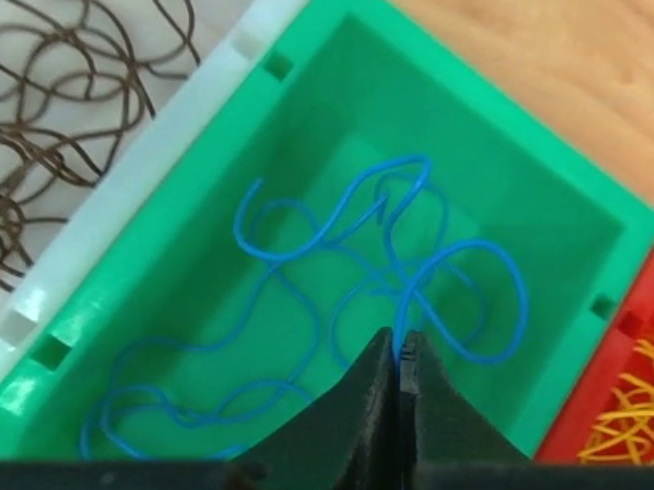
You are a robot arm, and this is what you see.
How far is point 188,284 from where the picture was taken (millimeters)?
241

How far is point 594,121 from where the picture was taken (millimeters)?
279

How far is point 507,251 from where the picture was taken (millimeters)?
254

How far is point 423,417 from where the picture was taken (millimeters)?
92

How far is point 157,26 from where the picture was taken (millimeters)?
244

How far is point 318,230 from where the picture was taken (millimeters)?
256

